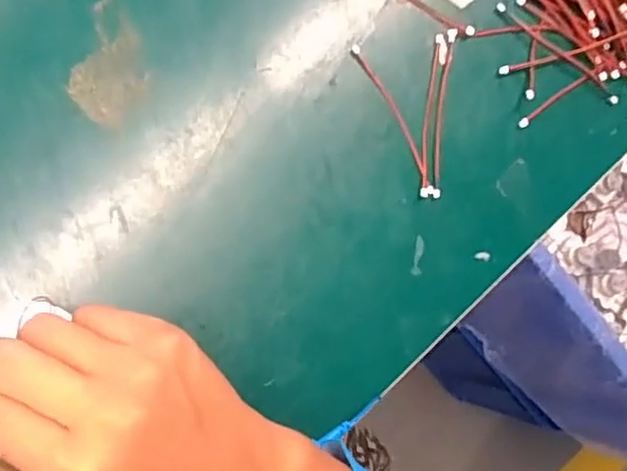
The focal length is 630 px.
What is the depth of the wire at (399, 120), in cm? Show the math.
Edges: (357, 46), (432, 195)
Physical size ≈ 10.9 cm
Apparent size = √((432 − 357)² + (195 − 46)²) = 167 px
Depth = focal length × physical size ÷ apparent size = 630 × 10.9 ÷ 167 = 41.1 cm
